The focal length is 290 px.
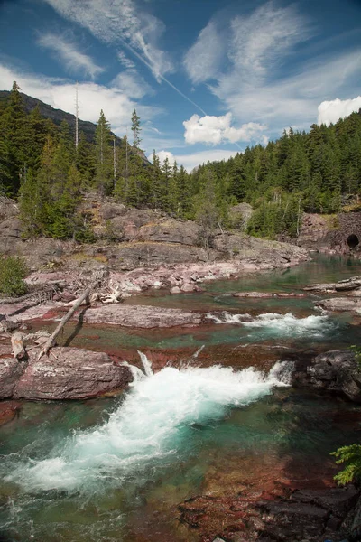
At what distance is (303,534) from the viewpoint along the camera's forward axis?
6578 mm

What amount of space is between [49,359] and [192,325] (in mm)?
9966

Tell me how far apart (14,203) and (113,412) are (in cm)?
5287

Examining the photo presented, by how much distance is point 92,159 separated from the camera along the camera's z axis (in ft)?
237

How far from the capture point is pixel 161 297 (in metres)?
31.1

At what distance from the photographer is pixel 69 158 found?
65.2 m

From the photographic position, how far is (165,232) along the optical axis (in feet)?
192

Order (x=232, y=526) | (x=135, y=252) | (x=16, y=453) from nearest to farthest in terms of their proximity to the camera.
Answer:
(x=232, y=526)
(x=16, y=453)
(x=135, y=252)

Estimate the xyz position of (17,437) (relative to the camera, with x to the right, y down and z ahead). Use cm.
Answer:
(-608, 622, 1080)

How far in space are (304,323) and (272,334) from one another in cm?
373

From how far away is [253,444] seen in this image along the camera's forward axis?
1007cm

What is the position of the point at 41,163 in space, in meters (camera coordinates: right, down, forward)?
(-29.22, -22.41, 60.62)

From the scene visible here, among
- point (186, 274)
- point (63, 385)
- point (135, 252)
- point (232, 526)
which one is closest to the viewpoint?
point (232, 526)

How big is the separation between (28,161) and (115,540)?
66.4 meters

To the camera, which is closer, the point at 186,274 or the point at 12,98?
the point at 186,274

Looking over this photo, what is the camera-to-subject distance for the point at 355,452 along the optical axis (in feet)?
17.6

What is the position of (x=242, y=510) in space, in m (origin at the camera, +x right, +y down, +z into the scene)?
(1.60, 6.19, 7.47)

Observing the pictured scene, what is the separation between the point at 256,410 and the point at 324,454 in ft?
10.2

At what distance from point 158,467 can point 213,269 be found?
39820mm

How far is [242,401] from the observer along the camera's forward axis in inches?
509

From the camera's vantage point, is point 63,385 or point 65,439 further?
point 63,385

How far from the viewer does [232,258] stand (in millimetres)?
59531

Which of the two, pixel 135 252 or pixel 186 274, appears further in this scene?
pixel 135 252
